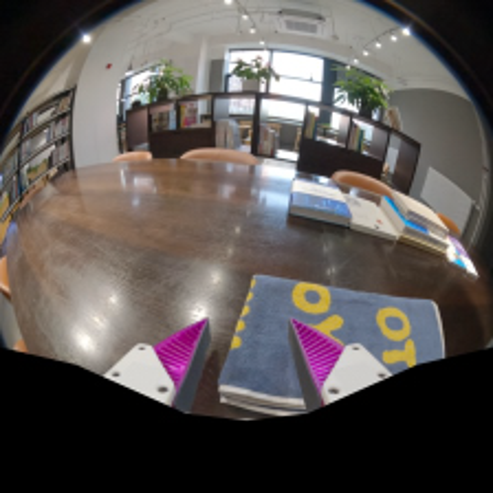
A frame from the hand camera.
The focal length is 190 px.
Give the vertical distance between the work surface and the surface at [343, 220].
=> Its height is 1.9 centimetres.
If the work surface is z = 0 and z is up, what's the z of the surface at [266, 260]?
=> Its height is 0.0 centimetres.
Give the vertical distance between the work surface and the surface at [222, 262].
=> Its height is 0.0 centimetres.
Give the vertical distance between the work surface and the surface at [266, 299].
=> It's 1.8 centimetres up.
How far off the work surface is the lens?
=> The camera is at 21.0 centimetres.
